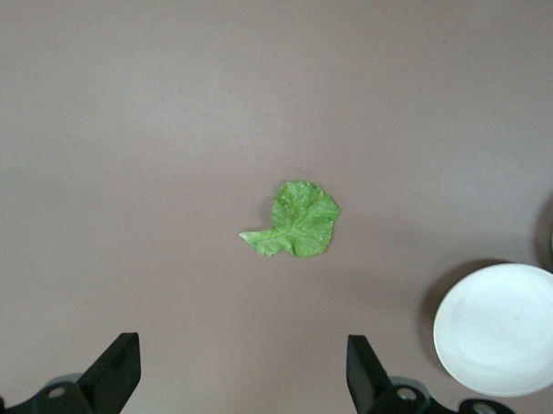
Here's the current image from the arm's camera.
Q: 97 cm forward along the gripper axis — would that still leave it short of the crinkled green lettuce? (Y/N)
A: N
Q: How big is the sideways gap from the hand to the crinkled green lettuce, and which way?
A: right by 7.6 cm
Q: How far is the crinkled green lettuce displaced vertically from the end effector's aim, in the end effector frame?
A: up by 3.8 cm
